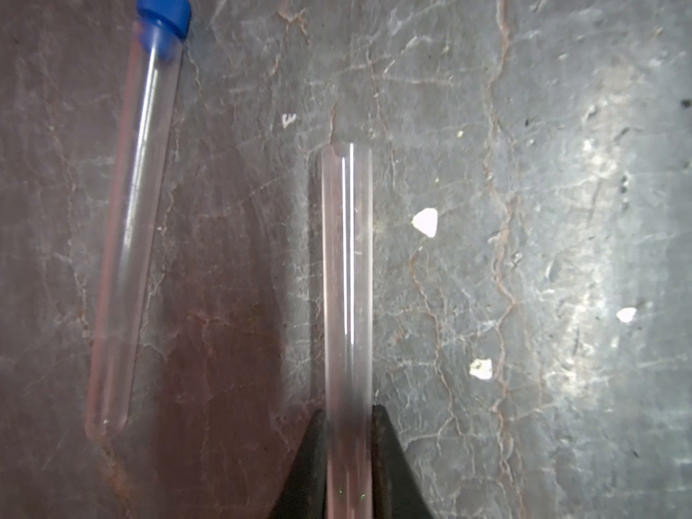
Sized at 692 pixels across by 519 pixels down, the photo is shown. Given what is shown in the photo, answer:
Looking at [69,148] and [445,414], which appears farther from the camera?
[69,148]

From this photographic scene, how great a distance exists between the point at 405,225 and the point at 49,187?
16.0 centimetres

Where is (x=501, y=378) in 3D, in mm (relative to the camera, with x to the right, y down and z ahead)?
(51, 36, 95)

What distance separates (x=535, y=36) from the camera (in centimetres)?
8.7

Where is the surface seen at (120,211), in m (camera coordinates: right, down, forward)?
(-0.095, -0.019, 0.125)

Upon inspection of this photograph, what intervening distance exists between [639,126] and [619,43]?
23mm

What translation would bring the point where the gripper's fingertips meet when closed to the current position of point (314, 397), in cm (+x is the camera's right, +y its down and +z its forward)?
(-1.3, -0.2, 1.4)

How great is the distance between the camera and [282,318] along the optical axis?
111 mm

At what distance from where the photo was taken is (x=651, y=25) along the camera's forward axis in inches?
3.17

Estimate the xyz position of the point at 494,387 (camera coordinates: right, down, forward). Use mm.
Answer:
(49, 39, 95)

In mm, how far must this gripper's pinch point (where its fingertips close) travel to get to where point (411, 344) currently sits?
31

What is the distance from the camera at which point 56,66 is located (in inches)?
5.09

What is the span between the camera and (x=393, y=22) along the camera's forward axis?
0.315 feet

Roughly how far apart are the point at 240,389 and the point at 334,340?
1.79 inches

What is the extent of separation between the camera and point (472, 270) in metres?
0.095

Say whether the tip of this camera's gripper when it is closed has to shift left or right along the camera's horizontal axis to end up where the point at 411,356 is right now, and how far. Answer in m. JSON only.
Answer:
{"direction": "right", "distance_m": 0.021}

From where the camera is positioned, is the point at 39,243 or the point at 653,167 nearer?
the point at 653,167

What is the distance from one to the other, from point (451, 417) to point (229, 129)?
0.127 m

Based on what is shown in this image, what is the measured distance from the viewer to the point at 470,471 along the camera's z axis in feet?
0.323

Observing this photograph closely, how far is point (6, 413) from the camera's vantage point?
14.8 centimetres

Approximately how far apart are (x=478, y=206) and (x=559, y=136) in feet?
0.097

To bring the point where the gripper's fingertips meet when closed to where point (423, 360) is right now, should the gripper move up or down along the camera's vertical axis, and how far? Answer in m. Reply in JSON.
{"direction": "up", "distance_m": 0.017}

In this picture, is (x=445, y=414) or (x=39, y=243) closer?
(x=445, y=414)

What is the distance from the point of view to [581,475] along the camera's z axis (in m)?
0.091

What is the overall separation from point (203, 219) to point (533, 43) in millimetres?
126
